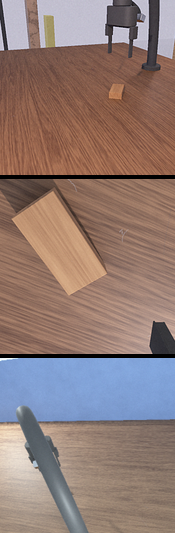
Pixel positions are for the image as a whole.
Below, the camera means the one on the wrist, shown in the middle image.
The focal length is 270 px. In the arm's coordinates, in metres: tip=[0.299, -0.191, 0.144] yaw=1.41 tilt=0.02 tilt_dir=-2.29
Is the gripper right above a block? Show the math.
Block: pixel (60, 241)
Where the gripper would land: (67, 249)
Offset right in the image ≈ -0.006 m
Offset up in the image ≈ 0.007 m
Image right, in the arm's axes = (cos(yaw), sin(yaw)) = (cos(1.41), sin(1.41)) = (0.160, 0.987)
Image up, in the arm's axes = (-sin(yaw), cos(yaw)) = (-0.987, 0.160)
Move = offset right · image right + offset up · image up = -0.006 · (0.160, 0.987) + 0.007 · (-0.987, 0.160) = (-0.008, -0.005) m
Goal = tip + move = (0.299, -0.191) + (-0.008, -0.005) = (0.291, -0.196) m
Distance to move = √((-0.008)² + (-0.005)²) = 0.009 m
Lined up (within 0.02 m)? 0.009 < 0.02, so yes
